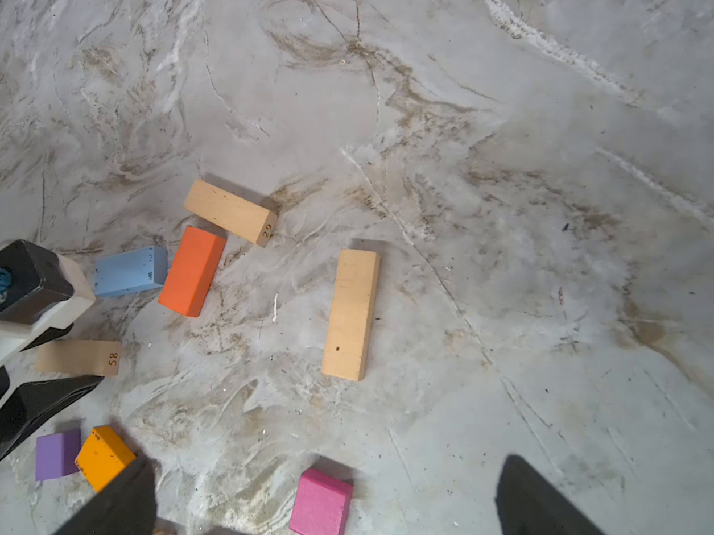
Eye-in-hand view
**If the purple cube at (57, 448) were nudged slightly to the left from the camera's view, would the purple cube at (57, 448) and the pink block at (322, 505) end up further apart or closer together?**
further apart

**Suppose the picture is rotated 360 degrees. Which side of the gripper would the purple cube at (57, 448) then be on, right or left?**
left

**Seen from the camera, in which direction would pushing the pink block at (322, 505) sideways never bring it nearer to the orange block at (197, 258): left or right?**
right

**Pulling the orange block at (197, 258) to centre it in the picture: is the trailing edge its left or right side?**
left

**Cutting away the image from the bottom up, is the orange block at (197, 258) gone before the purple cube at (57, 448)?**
no

